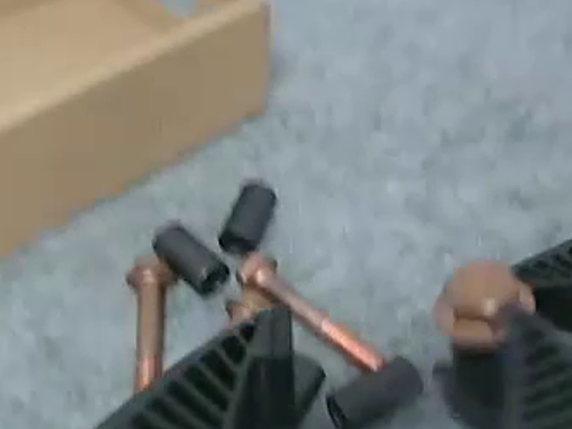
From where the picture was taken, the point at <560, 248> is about 18.4 cm away.
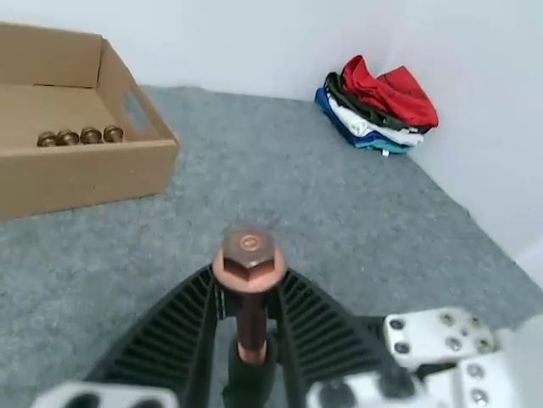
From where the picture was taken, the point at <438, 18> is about 67.8 cm away.
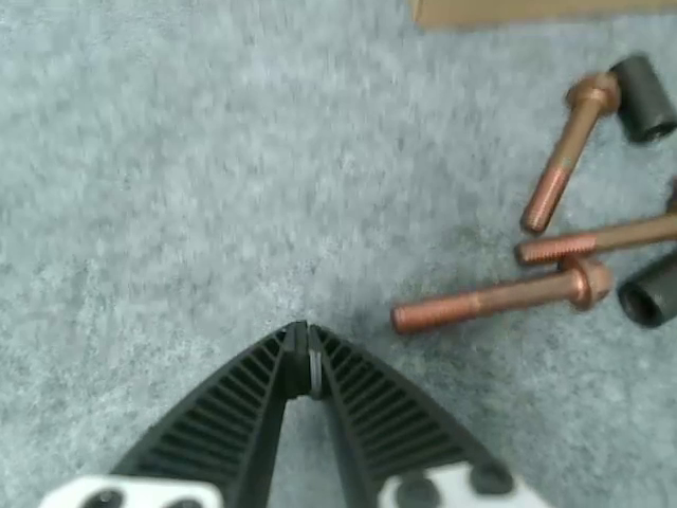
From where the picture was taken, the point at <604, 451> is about 15.8 cm away.
